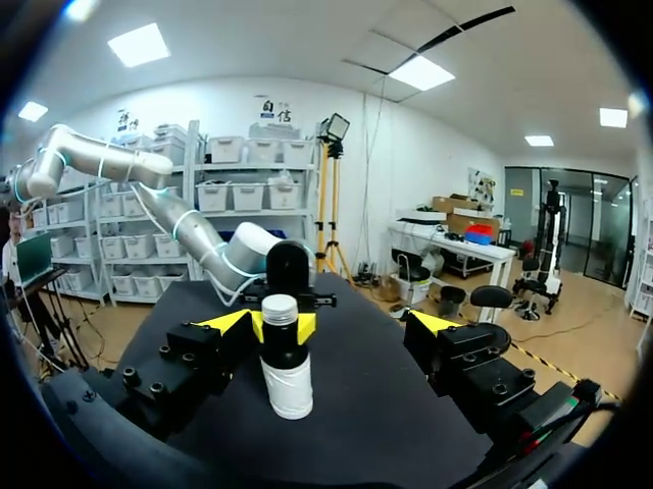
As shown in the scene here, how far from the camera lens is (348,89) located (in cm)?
231.3

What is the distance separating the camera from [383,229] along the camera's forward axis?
2.833 meters

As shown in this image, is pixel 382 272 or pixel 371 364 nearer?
pixel 371 364

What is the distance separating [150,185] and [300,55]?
6.953 ft

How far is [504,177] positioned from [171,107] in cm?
670.4

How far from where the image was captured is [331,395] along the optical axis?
0.291 m

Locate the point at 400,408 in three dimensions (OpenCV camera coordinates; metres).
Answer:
(0.110, 0.268, 0.252)

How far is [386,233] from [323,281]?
7.229 ft

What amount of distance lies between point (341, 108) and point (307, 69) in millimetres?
673

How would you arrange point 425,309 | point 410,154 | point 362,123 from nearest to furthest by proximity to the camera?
point 425,309
point 362,123
point 410,154

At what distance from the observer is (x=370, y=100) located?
8.021ft

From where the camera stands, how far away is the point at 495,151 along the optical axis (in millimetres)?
3684

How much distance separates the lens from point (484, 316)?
1.389 meters

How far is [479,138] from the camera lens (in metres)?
3.244

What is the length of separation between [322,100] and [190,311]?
261.5 cm

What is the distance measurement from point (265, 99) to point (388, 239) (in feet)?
7.898

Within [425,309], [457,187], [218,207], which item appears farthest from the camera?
[457,187]

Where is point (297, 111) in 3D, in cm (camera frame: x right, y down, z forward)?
(-39.6, -150.3, 218.3)

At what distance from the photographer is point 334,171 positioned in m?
2.102

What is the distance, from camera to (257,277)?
457 millimetres

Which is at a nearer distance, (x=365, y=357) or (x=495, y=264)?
(x=365, y=357)

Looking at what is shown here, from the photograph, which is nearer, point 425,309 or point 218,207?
point 218,207

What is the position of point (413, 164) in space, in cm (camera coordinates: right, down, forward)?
(120.1, -109.7, 284.6)
